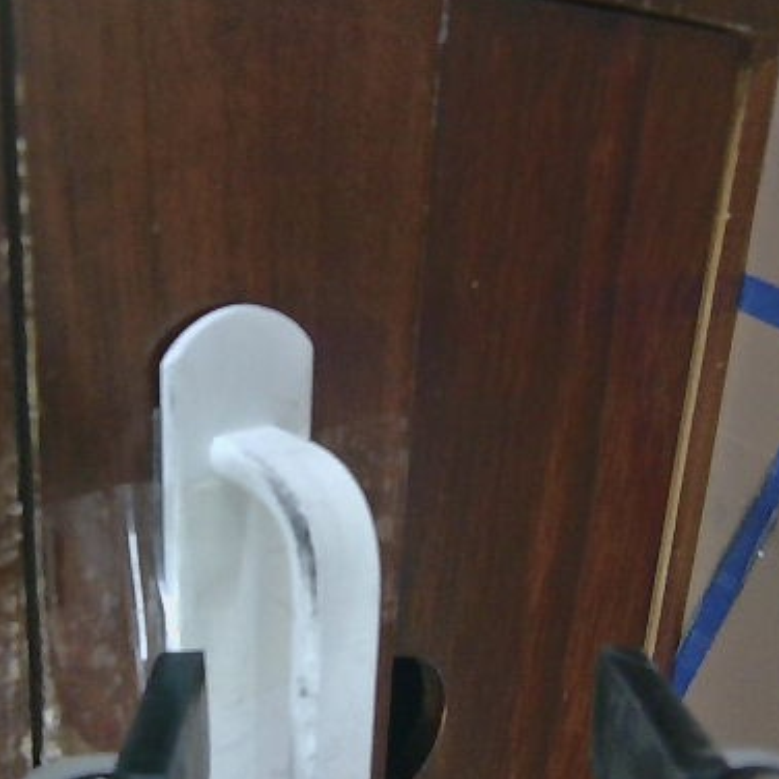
[request] Distance between end-effector fingertips and the handle near [274, 643]? Give it in metres. Number only.
[reply] 0.032
